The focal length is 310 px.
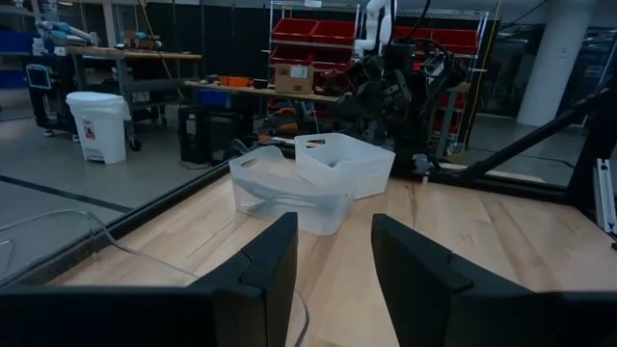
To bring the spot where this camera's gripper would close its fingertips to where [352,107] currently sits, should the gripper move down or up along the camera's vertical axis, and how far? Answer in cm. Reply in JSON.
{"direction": "up", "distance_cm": 14.1}

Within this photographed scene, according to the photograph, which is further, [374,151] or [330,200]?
[374,151]

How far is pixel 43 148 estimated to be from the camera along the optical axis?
2996 mm

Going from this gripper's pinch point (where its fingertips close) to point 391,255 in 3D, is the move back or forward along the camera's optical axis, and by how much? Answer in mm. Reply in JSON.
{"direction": "back", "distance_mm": 23}

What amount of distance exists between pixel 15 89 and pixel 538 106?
6.254m

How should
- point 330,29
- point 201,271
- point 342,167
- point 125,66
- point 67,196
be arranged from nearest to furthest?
point 201,271 → point 342,167 → point 67,196 → point 125,66 → point 330,29

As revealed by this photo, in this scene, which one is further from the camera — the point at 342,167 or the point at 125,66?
the point at 125,66

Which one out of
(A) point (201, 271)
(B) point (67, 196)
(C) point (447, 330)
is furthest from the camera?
(B) point (67, 196)

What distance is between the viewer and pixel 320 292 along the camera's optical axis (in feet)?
1.137

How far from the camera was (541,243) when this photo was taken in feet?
1.587

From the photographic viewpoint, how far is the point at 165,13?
4212 millimetres

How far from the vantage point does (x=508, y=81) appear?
13.151ft

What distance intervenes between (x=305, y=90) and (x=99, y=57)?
6.825 feet

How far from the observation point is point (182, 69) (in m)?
3.689

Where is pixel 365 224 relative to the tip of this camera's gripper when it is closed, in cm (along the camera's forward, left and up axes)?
(38.9, -7.8, -5.7)

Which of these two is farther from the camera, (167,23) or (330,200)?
(167,23)

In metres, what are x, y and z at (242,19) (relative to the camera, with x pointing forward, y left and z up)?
(4.168, 0.914, 2.105)

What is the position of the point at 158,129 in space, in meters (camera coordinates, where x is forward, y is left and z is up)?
(3.987, 1.948, 0.602)

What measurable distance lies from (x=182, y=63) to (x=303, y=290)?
395.3cm

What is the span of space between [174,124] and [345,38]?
247.3 cm

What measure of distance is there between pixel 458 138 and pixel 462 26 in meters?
1.331

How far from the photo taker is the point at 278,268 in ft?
0.229

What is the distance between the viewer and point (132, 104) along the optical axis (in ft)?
10.744

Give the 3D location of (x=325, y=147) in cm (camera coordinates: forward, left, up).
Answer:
(72.0, -3.4, 6.6)

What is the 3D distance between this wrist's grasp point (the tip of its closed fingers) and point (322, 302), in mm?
251

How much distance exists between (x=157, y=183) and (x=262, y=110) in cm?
124.3

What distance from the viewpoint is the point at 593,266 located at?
1.424ft
